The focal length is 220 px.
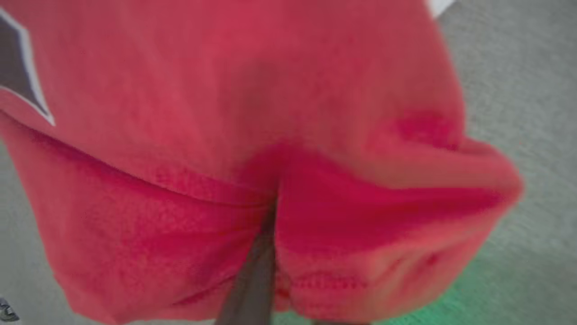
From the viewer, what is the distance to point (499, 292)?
0.082 meters

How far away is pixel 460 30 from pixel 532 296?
11.4 centimetres

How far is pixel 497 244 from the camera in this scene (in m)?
0.084

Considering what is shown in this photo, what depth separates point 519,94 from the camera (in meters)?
0.091

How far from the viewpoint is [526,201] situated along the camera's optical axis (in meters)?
0.085

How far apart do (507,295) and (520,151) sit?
57mm

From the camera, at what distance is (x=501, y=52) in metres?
0.095

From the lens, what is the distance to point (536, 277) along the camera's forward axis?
80mm

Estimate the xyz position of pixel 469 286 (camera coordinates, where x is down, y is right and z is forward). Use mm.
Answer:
(48, 70, 84)

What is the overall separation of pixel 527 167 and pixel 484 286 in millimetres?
50

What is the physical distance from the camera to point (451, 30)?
0.098m

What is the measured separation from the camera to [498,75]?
93mm

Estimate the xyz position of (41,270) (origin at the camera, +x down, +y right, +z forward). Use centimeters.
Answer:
(6.6, -15.0, 12.8)

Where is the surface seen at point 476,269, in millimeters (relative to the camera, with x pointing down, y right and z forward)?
(42, 73, 84)

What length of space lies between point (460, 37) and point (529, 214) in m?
0.080

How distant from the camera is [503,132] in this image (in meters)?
0.090
